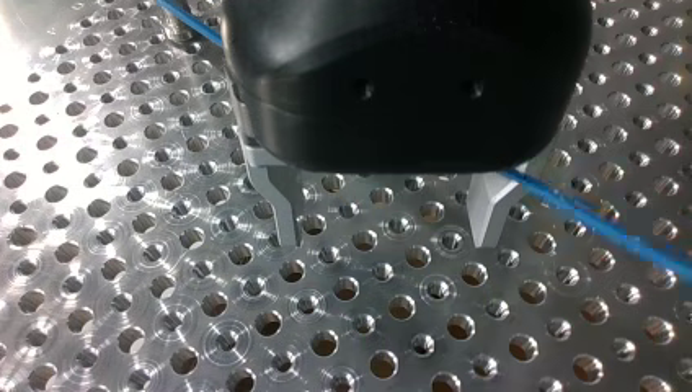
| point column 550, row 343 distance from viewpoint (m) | 0.160 |
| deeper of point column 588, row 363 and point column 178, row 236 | point column 178, row 236 |
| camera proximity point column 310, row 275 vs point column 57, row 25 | point column 310, row 275 |
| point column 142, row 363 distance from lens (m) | 0.160 |
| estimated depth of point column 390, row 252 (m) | 0.178 |
